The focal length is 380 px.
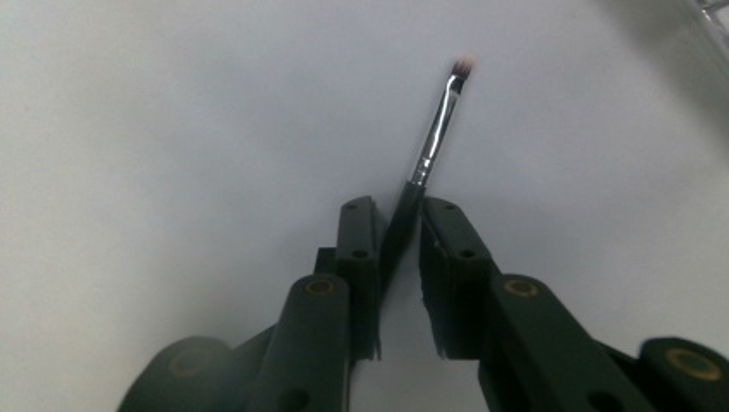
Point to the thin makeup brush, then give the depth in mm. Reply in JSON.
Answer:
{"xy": [435, 136], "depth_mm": 103}

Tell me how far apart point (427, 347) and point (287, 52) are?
9.4cm

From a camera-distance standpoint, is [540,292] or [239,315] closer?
[540,292]

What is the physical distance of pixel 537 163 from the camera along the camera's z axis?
0.338ft

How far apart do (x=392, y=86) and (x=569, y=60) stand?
0.155 feet

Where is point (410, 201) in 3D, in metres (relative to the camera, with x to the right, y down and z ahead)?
(0.013, -0.001, 0.103)

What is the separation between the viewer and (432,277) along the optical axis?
79mm

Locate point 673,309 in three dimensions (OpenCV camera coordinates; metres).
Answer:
(0.090, 0.031, 0.108)

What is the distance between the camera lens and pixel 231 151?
10.6 cm

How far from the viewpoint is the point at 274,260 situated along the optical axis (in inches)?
4.35

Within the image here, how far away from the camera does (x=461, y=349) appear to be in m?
0.072

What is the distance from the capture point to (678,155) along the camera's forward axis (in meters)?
0.101

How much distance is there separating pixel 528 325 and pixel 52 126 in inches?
5.17

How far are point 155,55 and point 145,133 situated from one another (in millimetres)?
22

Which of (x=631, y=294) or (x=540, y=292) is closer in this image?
(x=540, y=292)

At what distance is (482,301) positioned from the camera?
6.9 cm

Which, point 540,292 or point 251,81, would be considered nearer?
point 540,292

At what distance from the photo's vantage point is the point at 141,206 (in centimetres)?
10.9
